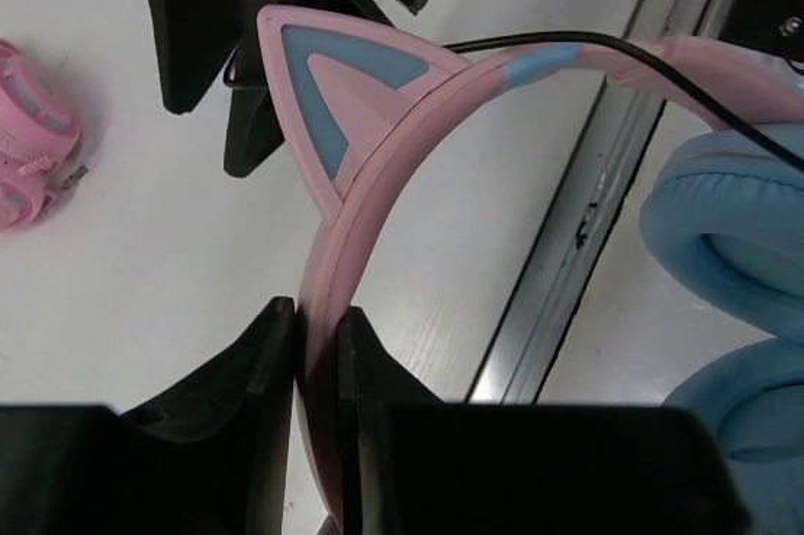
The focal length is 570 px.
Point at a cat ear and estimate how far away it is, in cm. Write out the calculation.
Pixel: (344, 74)
Opposite edges: (259, 20), (388, 132)
Size in the image = sqrt((388 - 259)**2 + (132 - 20)**2) = 171 px
True size ~ 3.9 cm
Distance from the camera = focal length * true size / size in the image = 570 * 3.9 / 171 = 13.0 cm
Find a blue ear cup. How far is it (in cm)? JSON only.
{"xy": [722, 216], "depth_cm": 16.2}
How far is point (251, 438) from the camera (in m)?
0.08
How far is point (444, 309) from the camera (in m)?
0.41
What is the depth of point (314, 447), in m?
0.13
